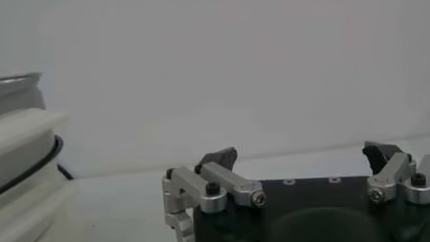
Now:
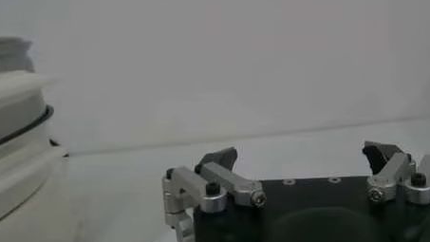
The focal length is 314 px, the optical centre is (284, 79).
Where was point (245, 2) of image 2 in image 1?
[251, 24]
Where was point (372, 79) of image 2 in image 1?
[379, 98]
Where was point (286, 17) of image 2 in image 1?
[292, 38]
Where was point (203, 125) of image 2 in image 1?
[210, 146]
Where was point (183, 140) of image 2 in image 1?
[190, 162]
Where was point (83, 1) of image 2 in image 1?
[89, 25]
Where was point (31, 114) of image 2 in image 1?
[41, 151]
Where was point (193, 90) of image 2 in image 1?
[199, 112]
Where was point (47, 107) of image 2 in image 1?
[56, 138]
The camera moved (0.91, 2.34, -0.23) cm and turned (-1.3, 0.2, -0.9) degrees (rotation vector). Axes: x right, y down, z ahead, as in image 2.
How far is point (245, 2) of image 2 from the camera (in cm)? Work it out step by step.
Same point in image 1: (251, 24)
Lens distortion: small
Corrected for the turn = (251, 24) rotated by (1.3, -0.2, 0.9) degrees = (251, 16)
Disparity in y = 16 - 2 = 14 px
Pixels from centre = 16 - 79 = -63 px
Depth = (focal length * move down - pixels from centre * move ahead) / disparity = (314 * 2.34 - (-63) * (-0.23)) / 14 = (734.76 - 14.49) / 14 = 720.27 / 14 = 51.4 cm
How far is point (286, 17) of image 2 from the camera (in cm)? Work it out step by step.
Same point in image 1: (292, 38)
Lens distortion: small
Corrected for the turn = (292, 38) rotated by (1.3, -0.2, 0.9) degrees = (292, 31)
Disparity in y = 31 - 17 = 14 px
Pixels from centre = 31 - 79 = -48 px
Depth = (focal length * move down - pixels from centre * move ahead) / disparity = (314 * 2.34 - (-48) * (-0.23)) / 14 = (734.76 - 11.04) / 14 = 723.72 / 14 = 51.7 cm
